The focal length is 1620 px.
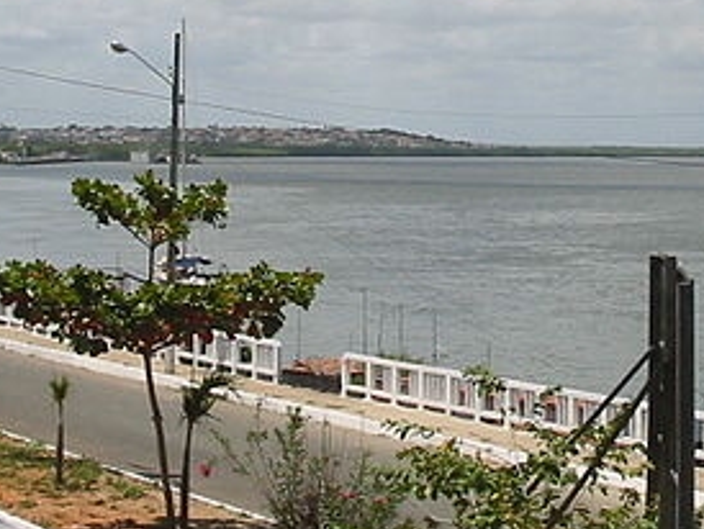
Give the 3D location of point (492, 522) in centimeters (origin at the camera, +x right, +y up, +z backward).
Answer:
(97, -178, -1132)

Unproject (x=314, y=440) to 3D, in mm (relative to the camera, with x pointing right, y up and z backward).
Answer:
(-501, -2438, -22948)

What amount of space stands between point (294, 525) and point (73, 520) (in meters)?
3.24

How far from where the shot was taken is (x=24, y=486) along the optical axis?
17.5m

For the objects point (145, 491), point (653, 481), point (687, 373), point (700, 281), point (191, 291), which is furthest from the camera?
point (700, 281)

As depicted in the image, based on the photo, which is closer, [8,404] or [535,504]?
[535,504]

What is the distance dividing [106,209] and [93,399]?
11418 millimetres

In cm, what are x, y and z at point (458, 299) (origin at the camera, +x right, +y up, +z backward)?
(431, -139, -6535)

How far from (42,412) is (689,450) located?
1675cm

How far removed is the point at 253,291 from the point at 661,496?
5921 mm

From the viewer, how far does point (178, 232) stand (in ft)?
52.1

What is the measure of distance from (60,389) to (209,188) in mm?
2741

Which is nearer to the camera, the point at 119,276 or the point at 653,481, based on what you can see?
the point at 653,481

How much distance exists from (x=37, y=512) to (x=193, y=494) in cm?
248

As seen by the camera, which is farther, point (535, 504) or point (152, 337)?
point (152, 337)

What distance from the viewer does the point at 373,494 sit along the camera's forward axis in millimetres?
14858

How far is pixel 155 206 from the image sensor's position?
15.9 meters

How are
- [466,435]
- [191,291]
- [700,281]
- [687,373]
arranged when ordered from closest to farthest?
[687,373] → [191,291] → [466,435] → [700,281]

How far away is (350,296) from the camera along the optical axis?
2734 inches

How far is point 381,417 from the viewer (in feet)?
80.2

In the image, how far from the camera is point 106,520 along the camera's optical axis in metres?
16.1

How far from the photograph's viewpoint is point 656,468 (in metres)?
10.6

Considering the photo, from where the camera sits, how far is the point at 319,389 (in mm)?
30419
